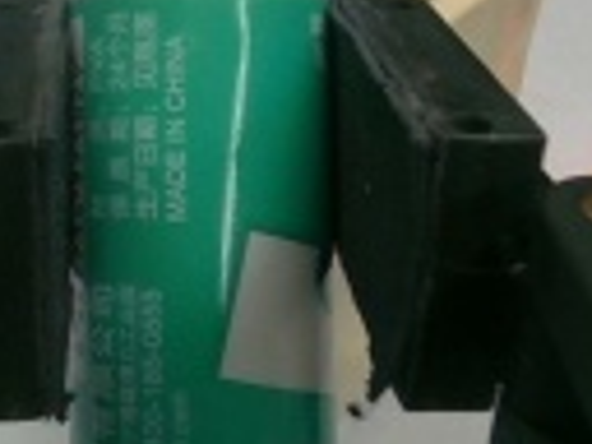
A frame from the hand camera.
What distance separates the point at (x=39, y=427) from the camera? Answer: roughly 23 centimeters
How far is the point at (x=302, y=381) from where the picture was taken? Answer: roughly 10 centimeters
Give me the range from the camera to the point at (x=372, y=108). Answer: roughly 9 centimeters
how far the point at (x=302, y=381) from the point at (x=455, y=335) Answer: roughly 2 centimeters
